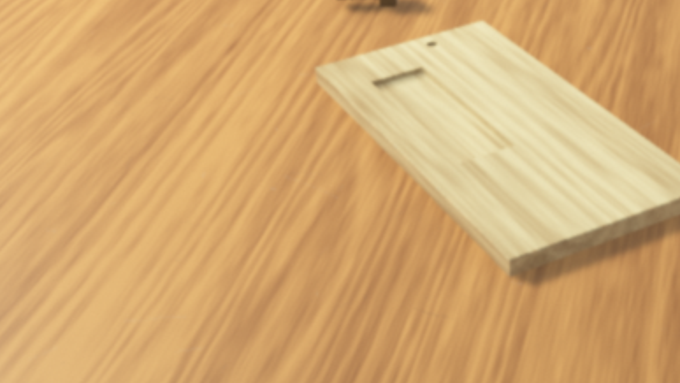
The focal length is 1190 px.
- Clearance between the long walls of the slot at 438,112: 0.029 meters
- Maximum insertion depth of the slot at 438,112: 0.003 meters
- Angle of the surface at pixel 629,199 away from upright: 90 degrees
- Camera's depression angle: 33 degrees
